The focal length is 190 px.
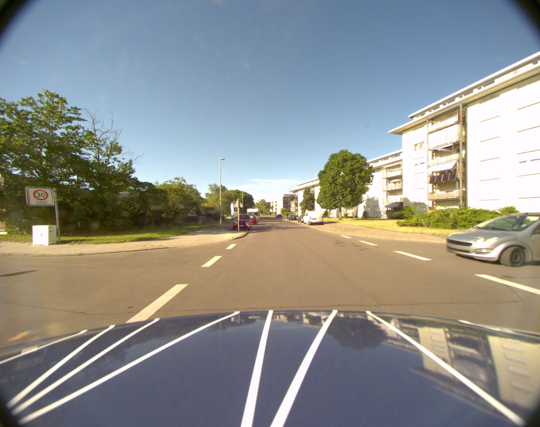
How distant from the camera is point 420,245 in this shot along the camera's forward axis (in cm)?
847

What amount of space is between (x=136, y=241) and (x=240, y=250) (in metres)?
6.66

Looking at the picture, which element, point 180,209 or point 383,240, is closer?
point 383,240

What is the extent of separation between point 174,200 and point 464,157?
4166 centimetres

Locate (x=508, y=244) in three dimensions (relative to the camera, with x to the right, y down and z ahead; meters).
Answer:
(6.26, 0.75, 4.99)

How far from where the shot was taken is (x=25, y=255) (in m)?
8.31

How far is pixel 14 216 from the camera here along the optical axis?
11.5 meters

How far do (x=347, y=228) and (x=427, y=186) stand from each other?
90.5 ft

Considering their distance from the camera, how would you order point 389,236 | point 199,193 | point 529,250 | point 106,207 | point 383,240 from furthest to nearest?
1. point 199,193
2. point 106,207
3. point 389,236
4. point 383,240
5. point 529,250

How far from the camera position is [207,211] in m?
38.4

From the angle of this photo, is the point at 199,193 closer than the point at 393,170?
Yes

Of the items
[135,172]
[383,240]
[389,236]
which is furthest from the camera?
[135,172]

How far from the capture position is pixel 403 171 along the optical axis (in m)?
37.7

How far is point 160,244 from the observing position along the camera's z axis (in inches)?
407

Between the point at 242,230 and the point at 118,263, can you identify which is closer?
the point at 118,263

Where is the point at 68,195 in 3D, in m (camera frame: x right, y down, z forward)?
(-14.04, -1.42, 13.11)

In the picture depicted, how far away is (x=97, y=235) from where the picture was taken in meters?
14.0

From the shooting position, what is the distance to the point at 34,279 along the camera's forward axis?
17.0ft

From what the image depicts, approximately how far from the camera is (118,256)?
7.94 meters

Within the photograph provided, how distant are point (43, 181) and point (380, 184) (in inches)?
2050

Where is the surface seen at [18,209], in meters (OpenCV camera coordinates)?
(-19.20, -0.46, 14.42)

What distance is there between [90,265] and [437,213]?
20.6 metres

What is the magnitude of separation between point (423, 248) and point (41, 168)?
22.9 metres
